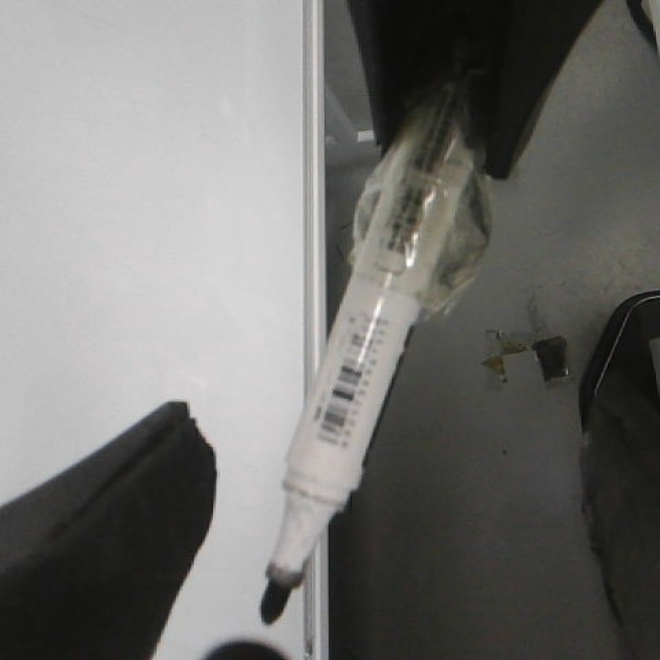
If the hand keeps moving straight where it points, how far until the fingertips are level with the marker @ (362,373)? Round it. about 2cm
